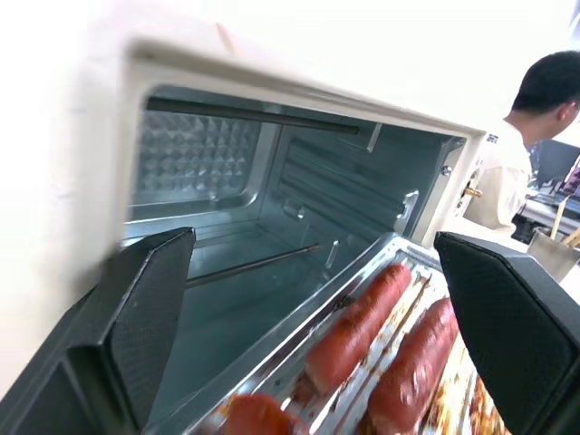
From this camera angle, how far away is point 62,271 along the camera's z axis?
8.0 cm

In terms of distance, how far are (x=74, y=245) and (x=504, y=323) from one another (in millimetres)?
94

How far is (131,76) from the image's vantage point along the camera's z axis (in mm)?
76

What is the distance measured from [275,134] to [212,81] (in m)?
0.33

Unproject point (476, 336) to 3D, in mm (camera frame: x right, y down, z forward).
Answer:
(44, 28, 83)

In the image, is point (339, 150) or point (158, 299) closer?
point (158, 299)

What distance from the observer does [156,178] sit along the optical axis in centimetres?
33.5

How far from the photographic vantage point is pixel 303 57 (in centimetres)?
10.1

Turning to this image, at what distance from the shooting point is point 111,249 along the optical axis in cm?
8.2

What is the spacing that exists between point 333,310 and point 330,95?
0.14 m

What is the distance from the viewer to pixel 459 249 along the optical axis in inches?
3.62

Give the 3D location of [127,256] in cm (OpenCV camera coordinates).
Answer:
(-3.7, 0.8, 8.0)

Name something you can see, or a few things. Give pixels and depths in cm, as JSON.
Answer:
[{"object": "toaster oven", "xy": [82, 136], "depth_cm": 7.4}]

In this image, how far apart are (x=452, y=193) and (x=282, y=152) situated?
0.650ft

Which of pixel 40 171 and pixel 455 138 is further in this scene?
pixel 455 138

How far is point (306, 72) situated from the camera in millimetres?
104

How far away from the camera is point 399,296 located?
240mm
